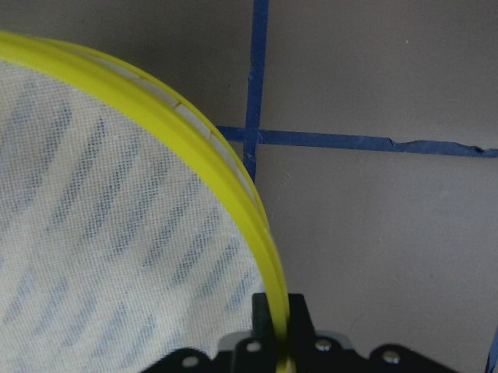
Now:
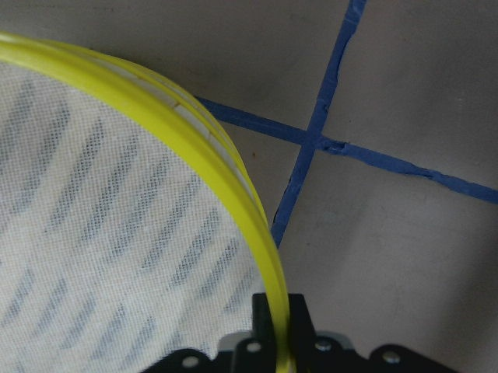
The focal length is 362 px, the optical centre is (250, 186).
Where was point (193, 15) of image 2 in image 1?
out of view
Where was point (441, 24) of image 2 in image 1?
out of view
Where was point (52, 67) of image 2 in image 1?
moved
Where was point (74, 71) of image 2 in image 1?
moved
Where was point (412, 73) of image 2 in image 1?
out of view
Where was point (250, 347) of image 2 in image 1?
on the gripper
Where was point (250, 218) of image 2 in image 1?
moved
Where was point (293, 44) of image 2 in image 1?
out of view
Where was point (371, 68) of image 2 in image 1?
out of view
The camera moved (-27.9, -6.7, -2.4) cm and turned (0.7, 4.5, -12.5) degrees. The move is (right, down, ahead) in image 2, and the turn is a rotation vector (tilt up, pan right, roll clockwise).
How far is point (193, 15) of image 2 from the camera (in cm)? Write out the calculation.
Match in image 1: out of view, so can't triangulate
Estimated depth ≈ 21.5 cm
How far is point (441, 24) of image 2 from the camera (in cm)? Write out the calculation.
Match in image 1: out of view, so can't triangulate
Estimated depth ≈ 22.9 cm
